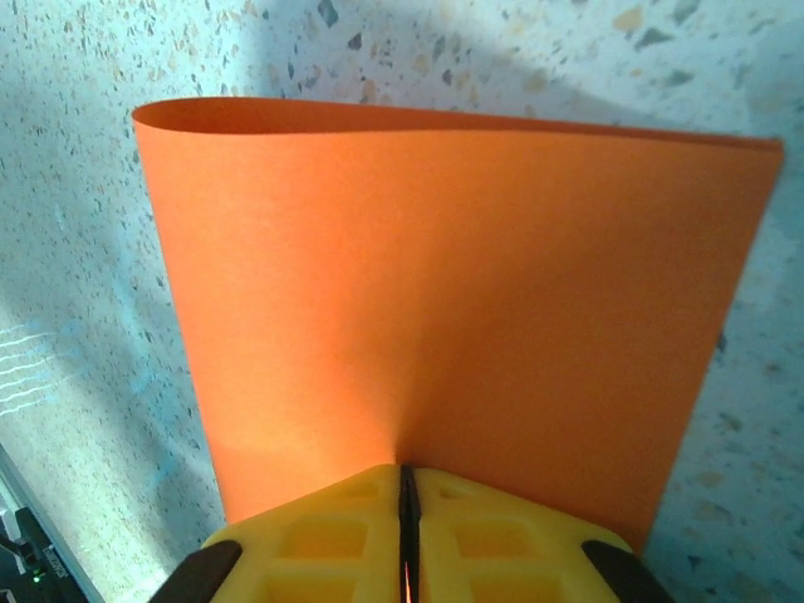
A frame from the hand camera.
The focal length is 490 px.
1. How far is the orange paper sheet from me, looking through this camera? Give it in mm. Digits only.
69
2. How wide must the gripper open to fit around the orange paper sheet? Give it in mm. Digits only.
57
